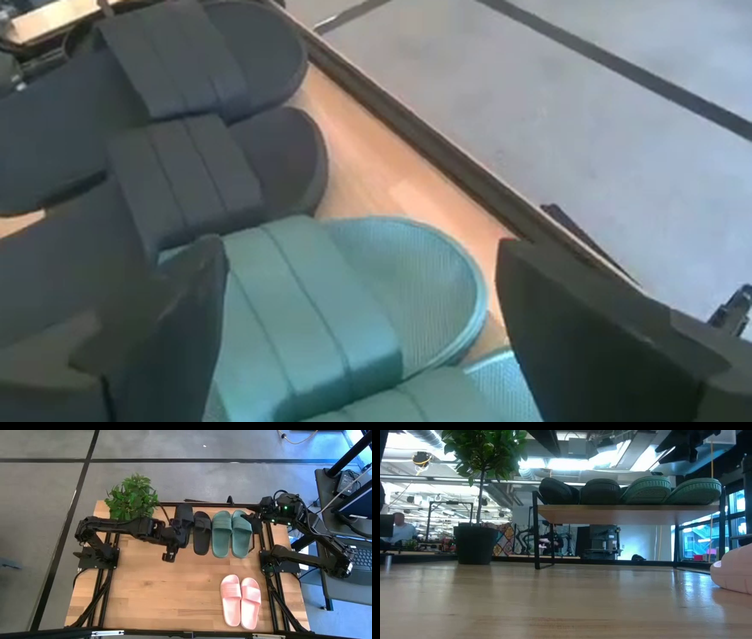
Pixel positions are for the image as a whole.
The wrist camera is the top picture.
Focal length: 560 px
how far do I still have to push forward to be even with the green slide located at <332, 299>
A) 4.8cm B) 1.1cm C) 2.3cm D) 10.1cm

D

